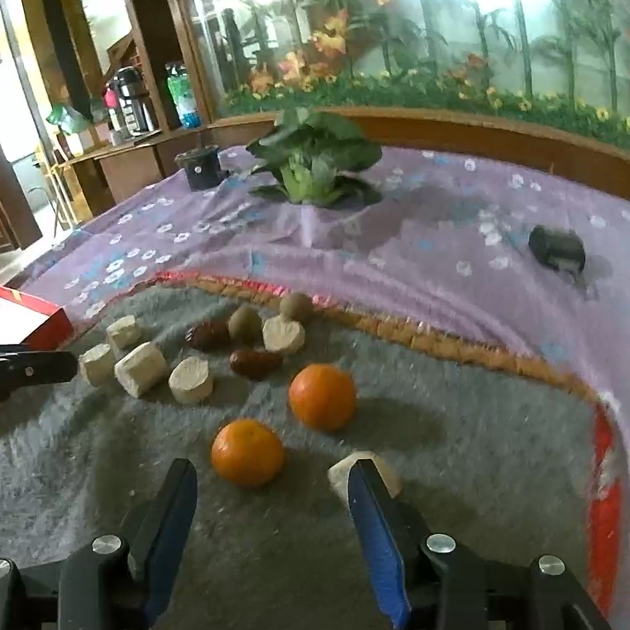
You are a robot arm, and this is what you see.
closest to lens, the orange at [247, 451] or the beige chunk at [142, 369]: orange
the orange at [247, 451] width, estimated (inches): 1.4
